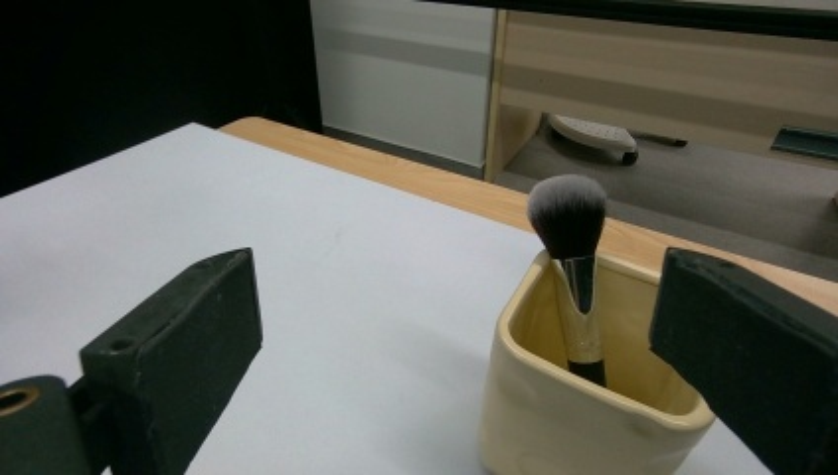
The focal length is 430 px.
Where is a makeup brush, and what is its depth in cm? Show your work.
Position in the image: (566, 206)
Endpoints: (567, 175), (567, 349)
Apparent size = 349 - 175 = 174 px
Actual size ≈ 8.2 cm
Depth = focal length × actual size / apparent size = 430 × 8.2 / 174 = 20.3 cm
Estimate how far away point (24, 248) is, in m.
0.391
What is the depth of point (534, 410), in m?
0.169
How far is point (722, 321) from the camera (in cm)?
6.2
